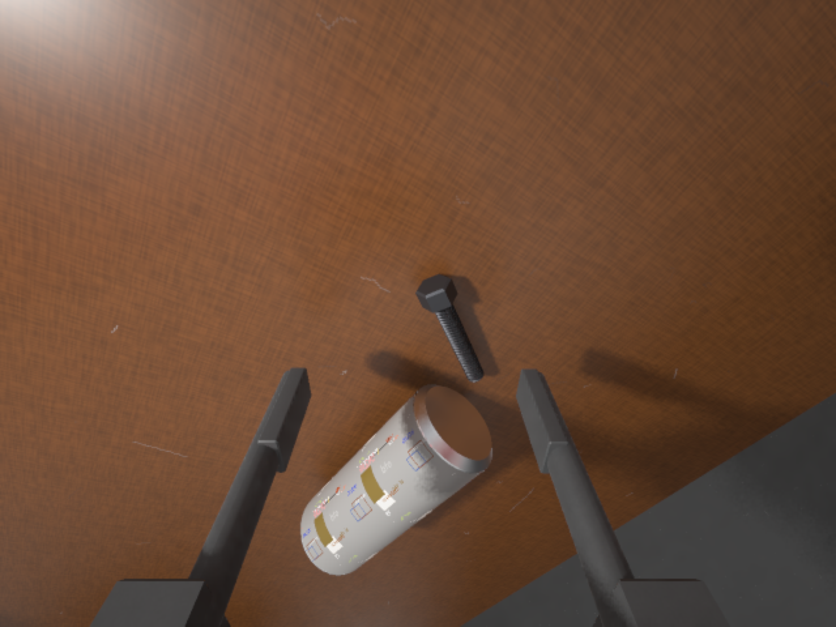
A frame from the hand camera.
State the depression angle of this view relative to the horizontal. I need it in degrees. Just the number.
55
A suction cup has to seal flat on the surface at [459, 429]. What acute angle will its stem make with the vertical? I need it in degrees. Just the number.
90
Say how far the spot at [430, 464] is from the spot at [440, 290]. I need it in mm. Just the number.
84
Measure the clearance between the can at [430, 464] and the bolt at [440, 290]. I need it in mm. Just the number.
14
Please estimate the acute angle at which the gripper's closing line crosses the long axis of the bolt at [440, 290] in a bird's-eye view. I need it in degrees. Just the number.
66
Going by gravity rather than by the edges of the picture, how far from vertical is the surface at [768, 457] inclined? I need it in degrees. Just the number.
0
